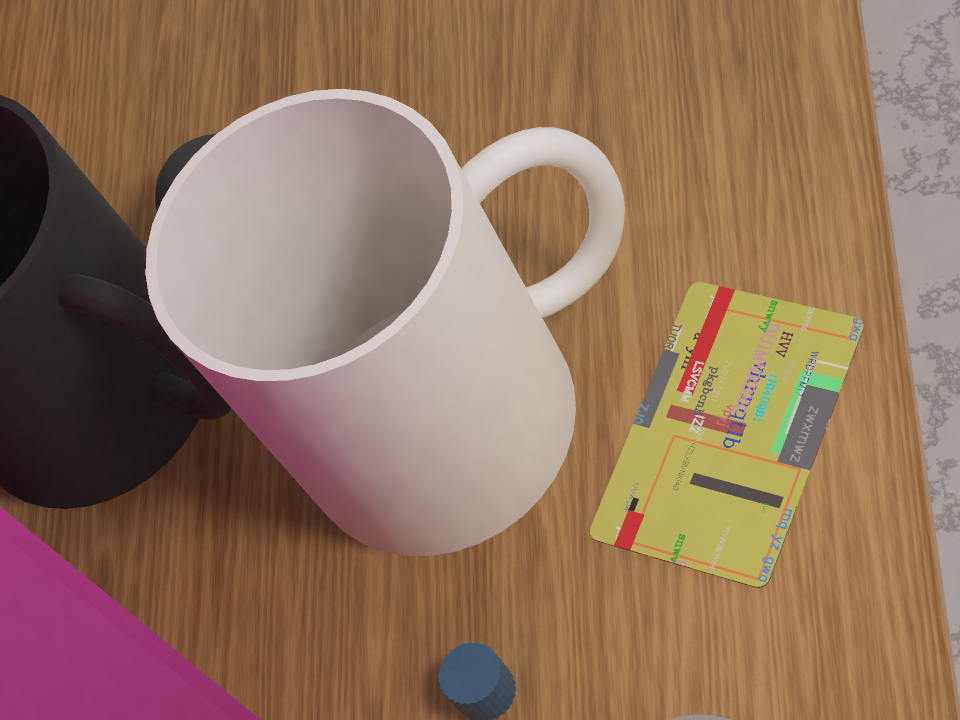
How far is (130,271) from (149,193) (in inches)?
3.82

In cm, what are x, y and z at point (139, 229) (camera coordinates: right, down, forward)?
(-11.3, -4.3, 67.4)

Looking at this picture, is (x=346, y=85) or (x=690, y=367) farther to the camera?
(x=346, y=85)

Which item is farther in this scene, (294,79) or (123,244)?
(294,79)

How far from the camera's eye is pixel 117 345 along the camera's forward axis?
0.584m

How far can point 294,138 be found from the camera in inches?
21.39

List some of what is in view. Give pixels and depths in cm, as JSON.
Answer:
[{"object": "card", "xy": [728, 433], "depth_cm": 57.6}]

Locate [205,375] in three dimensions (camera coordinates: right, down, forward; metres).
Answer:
(-0.069, 0.004, 0.512)

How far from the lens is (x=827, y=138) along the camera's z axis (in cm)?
61.3

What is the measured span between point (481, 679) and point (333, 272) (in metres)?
0.129

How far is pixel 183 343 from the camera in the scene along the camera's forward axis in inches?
19.90

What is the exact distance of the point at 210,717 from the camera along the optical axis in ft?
1.470

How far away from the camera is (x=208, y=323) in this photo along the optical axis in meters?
0.548

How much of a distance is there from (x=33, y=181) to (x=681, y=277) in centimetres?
19.8

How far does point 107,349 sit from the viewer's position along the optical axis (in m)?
0.581

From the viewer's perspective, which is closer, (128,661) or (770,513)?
(128,661)

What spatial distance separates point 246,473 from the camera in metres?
0.618

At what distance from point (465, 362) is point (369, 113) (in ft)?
0.232
